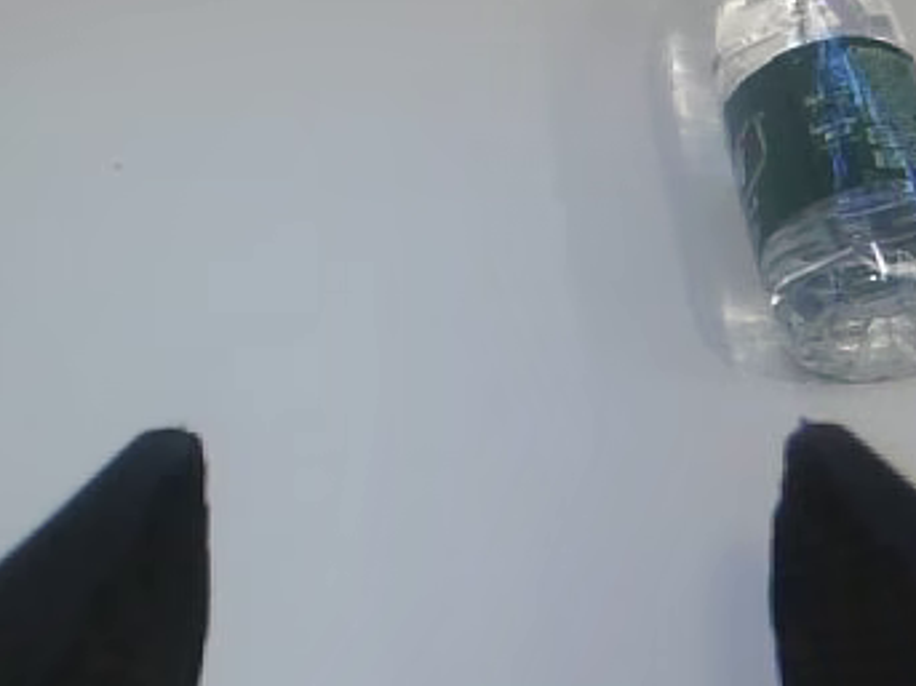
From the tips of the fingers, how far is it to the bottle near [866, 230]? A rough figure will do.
Something like 25 centimetres.

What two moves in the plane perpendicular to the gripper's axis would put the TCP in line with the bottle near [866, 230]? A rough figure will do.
It's 10 centimetres to the right and 6 centimetres down.

